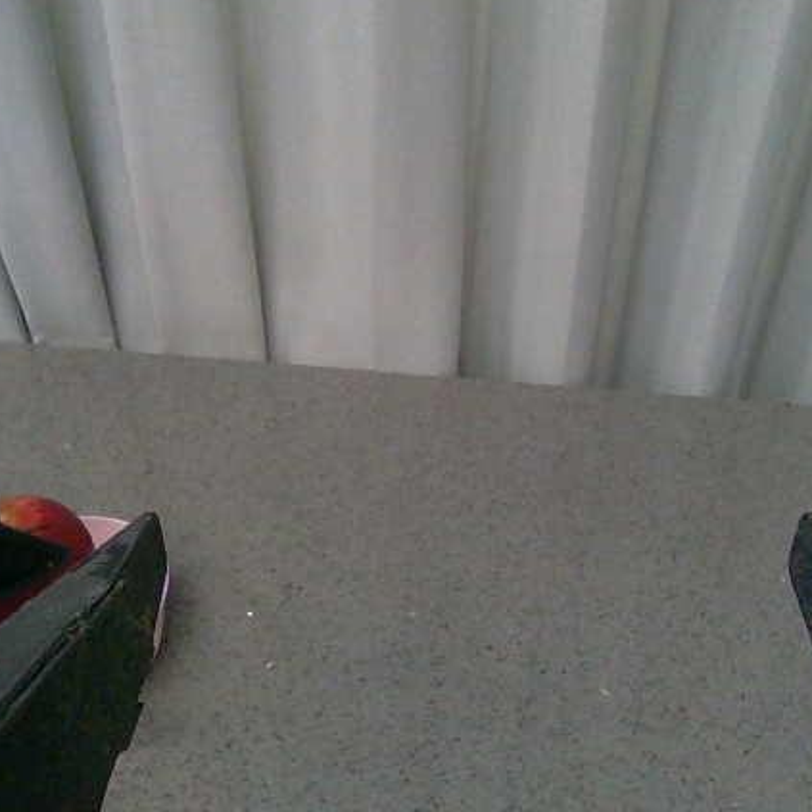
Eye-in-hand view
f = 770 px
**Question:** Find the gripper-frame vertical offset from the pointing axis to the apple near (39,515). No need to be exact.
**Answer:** Down: 19 cm.

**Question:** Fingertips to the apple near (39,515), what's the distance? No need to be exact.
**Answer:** 34 cm.

